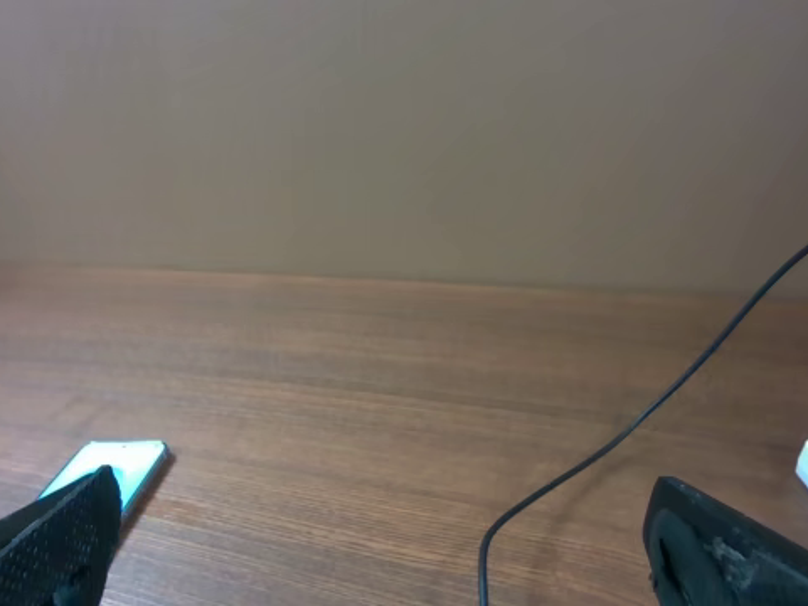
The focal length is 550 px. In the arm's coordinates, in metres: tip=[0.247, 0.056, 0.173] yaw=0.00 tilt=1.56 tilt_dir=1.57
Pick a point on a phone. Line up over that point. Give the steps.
Phone: pixel (137, 460)
Where the gripper would land: below the image
Gap right in the image: about -0.185 m
Gap up in the image: about 0.223 m
Image right, in the arm's axes = (cos(yaw), sin(yaw)) = (cos(0.00), sin(0.00)) = (1.000, 0.000)
Image up, in the arm's axes = (-sin(yaw), cos(yaw)) = (0.000, 1.000)
Move = gap right * image right + gap up * image up = -0.185 * (1.000, 0.000) + 0.223 * (0.000, 1.000) = (-0.185, 0.223) m
Goal = tip + move = (0.247, 0.056) + (-0.185, 0.223) = (0.062, 0.279) m
Length of the move = sqrt((-0.185)^2 + 0.223^2) = 0.290 m
Already lined up (within 0.02 m)? 0.290 >= 0.02, so no
